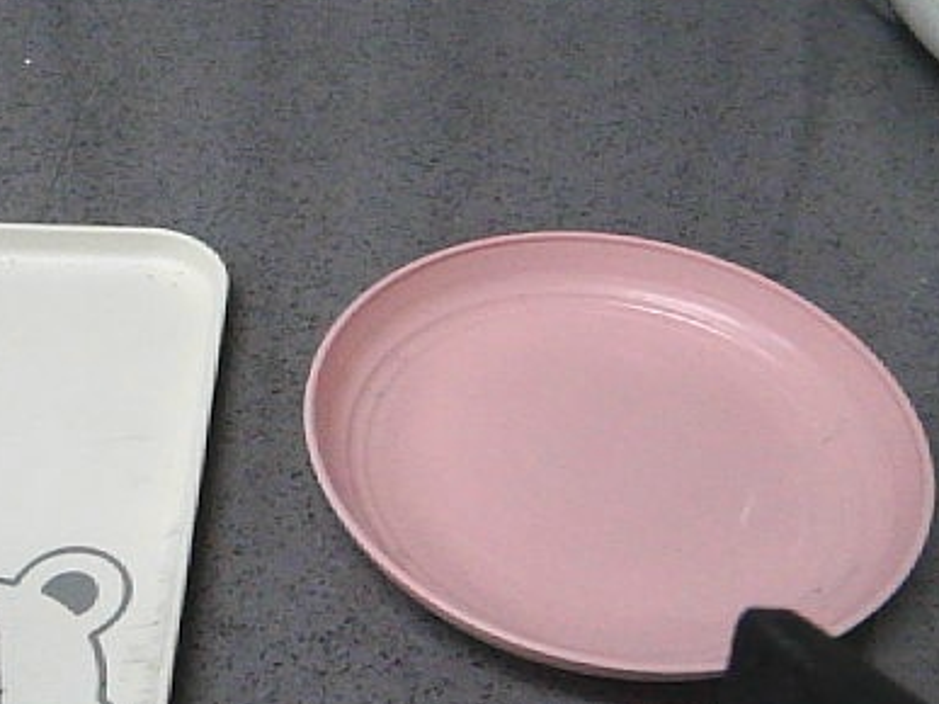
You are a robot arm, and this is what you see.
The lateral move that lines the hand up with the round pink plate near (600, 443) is 8.2 cm to the right.
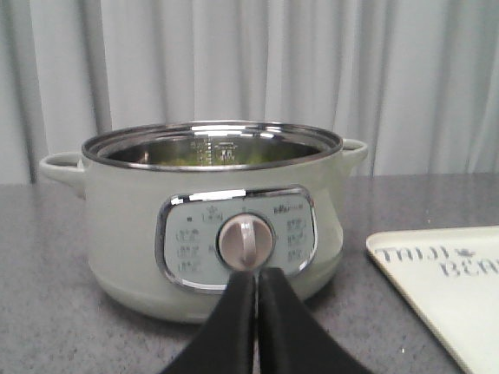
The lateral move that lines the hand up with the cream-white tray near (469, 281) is 21.1 cm to the right.
